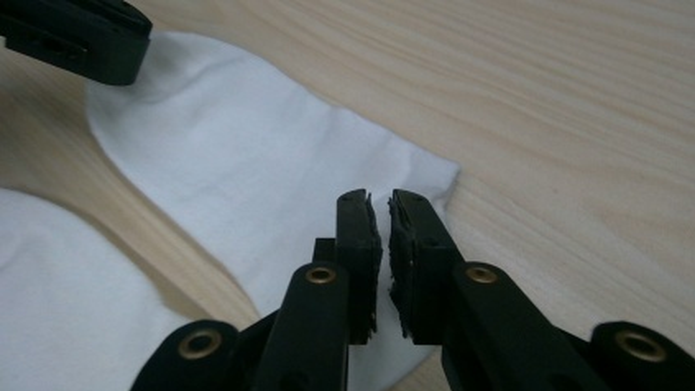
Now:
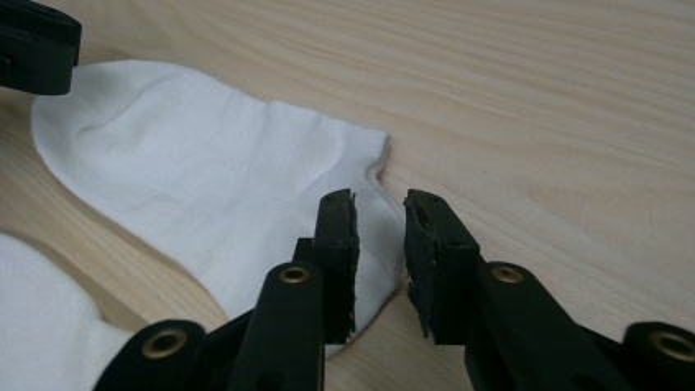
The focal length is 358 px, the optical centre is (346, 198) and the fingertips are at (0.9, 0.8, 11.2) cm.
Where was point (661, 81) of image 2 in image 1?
out of view
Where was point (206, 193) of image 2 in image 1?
[260, 192]
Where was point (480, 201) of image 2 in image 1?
[550, 220]
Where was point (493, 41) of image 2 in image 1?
[564, 55]
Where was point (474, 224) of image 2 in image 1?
[544, 243]
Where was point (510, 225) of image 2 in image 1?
[580, 248]
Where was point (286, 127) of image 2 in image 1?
[352, 139]
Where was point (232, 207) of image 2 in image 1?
[284, 215]
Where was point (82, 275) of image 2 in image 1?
[138, 256]
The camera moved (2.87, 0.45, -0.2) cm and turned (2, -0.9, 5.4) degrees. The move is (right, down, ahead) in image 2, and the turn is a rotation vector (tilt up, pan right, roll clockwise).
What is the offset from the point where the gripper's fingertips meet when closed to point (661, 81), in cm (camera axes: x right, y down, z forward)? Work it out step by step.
In image 1: out of view, so can't triangulate
Depth by eye ≈ 14.6 cm
Right of the camera ≈ 13.0 cm
Down from the camera ≈ -4.8 cm
Offset = (right, down, depth) - fingertips = (13.0, -4.8, 14.6) - (0.9, 0.8, 11.2) = (12.1, -5.6, 3.4) cm
Would closing now pinch that exact spot? no
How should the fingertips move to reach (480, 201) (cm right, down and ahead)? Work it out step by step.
In image 1: (550, 220)
Lens distortion: small
Without the rotation = (550, 220) rotated by (-2, 0.9, -5.4) degrees = (560, 213)
Shift in x = 560 - 480 = 80 px
Pixels from centre = 560 - 346 = 214 px
Depth = (focal length * move right - pixels from centre * move ahead) / shift = (358 * 2.87 - 214 * (-0.2)) / 80 = (1027.46 - (-42.8)) / 80 = 1070.26 / 80 = 13.4 cm
Right of the camera = (x - centre x) * depth / focal length = (480 - 346) * 13.4 / 358 = 5.0 cm
Down from the camera = (y - centre y) * depth / focal length = (201 - 198) * 13.4 / 358 = 0.1 cm
Offset = (right, down, depth) - fingertips = (5.0, 0.1, 13.4) - (0.9, 0.8, 11.2) = (4.1, -0.7, 2.2) cm
Would closing now pinch that exact spot? no
